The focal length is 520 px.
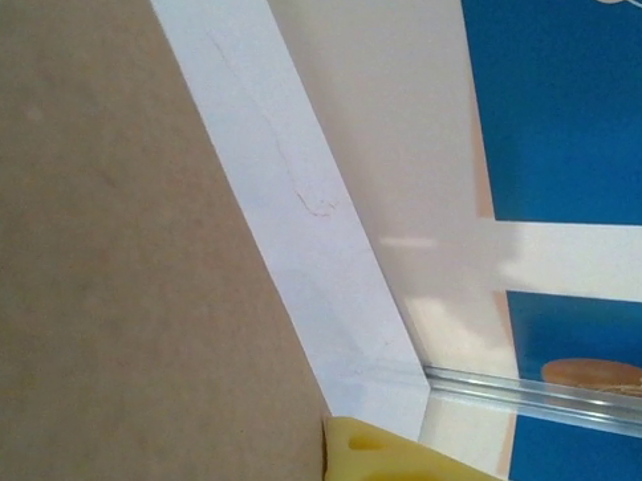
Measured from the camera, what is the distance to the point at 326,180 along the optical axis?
0.461m

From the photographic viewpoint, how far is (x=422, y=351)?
2.599 feet

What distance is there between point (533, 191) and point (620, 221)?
7.8cm

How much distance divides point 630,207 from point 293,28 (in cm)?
30.9

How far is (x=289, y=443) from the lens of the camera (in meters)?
0.069

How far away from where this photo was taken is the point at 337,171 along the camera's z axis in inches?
18.86

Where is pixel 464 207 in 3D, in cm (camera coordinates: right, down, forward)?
(13.6, -3.1, 49.8)

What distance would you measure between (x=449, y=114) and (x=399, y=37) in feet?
0.248

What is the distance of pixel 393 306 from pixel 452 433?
29.4 cm

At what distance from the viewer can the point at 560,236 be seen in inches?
19.27

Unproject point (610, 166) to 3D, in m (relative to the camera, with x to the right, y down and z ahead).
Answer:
(0.225, -0.057, 0.406)

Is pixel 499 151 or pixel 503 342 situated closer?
pixel 499 151

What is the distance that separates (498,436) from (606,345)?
24.0cm

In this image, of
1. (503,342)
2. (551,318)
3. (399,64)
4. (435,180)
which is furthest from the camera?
(503,342)

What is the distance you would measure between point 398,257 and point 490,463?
0.373 meters

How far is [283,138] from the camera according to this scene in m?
0.392

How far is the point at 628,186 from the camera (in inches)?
16.40

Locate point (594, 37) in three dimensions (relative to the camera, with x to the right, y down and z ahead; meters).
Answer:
(0.172, -0.127, 0.330)

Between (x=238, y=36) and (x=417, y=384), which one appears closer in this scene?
(x=238, y=36)

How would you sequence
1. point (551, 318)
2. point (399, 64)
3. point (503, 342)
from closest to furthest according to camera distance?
1. point (399, 64)
2. point (551, 318)
3. point (503, 342)

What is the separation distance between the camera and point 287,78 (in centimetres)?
39.4

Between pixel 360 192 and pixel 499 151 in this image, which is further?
pixel 360 192

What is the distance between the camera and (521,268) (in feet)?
1.800
